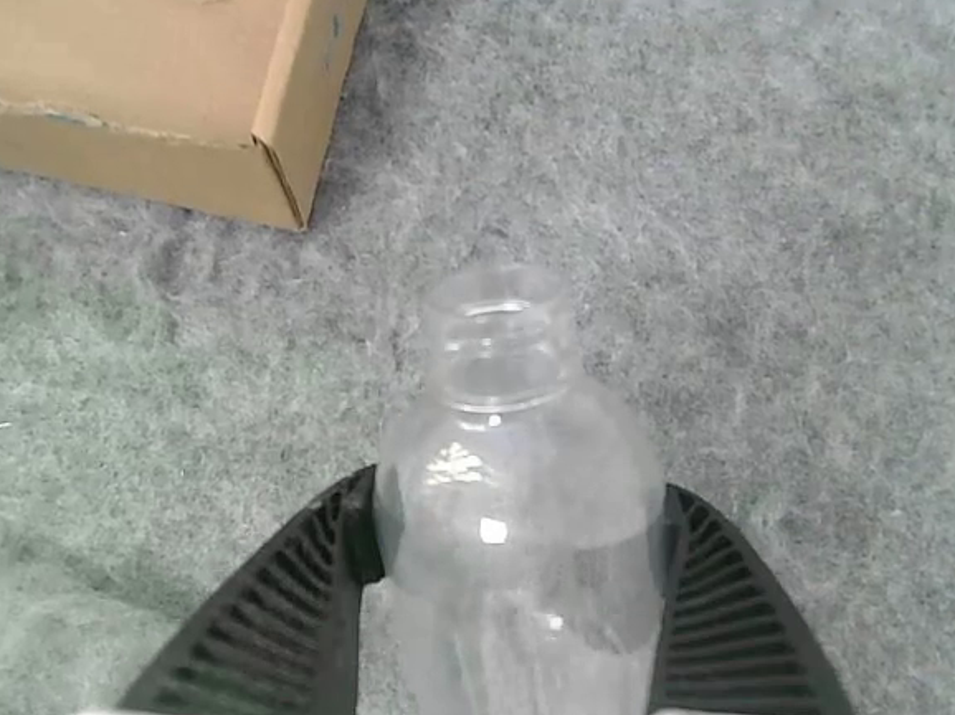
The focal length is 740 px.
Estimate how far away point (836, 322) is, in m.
0.21
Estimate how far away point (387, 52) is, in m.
0.22
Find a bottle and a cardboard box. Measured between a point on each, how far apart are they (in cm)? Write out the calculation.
Bottle: at (484, 545), depth ≈ 12.1 cm
Cardboard box: at (121, 86), depth ≈ 21.8 cm
Difference in the image plane ≈ 15.6 cm
Depth difference = 21.8 − 12.1 = 9.7 cm
Total distance = √(difference in the image plane² + depth difference²) = √(15.6² + 9.7²) = 18.4 cm
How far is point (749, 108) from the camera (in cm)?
21.9
